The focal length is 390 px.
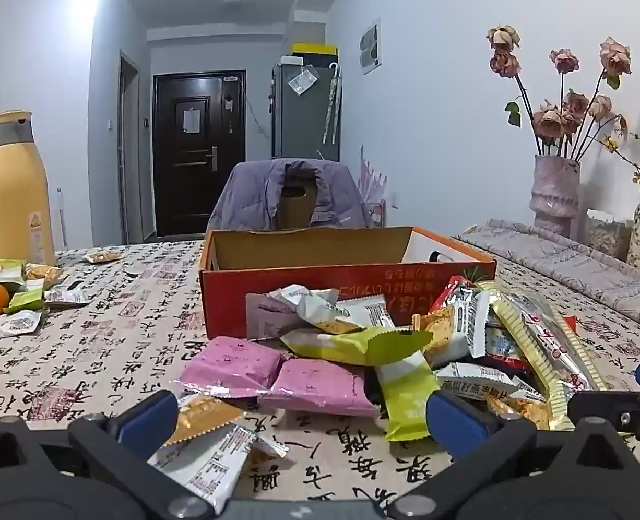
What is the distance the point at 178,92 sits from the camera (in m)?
4.326

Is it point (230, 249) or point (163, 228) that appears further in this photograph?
point (163, 228)

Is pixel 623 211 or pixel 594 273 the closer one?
pixel 594 273

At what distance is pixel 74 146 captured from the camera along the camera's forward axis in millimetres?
2330

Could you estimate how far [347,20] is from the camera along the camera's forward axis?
278.3 cm

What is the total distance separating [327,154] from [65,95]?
2165 millimetres

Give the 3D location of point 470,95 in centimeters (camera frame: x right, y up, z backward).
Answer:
(59.0, 65.7, -136.3)

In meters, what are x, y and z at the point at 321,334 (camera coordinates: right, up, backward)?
(0.001, -0.057, -0.297)

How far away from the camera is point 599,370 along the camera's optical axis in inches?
11.84

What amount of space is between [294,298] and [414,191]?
5.767 feet

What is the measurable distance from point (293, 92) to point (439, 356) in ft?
10.342

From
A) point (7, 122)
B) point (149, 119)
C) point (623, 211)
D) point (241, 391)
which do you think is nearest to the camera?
point (241, 391)

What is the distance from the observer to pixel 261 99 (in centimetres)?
458.8

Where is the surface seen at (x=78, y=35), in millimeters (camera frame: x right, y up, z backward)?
(-1730, 1720, -2119)

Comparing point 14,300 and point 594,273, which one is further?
point 594,273

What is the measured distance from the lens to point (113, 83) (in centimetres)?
283.9

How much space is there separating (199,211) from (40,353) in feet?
15.218

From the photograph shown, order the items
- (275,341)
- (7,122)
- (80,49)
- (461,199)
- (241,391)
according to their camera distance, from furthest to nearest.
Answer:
(80,49), (461,199), (7,122), (275,341), (241,391)

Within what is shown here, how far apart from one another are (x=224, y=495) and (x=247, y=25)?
4.936 meters

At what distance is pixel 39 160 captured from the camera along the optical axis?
560 millimetres

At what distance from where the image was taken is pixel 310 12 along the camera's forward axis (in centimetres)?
340.9

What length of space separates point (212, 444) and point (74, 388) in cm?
15.8

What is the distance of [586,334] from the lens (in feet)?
1.255
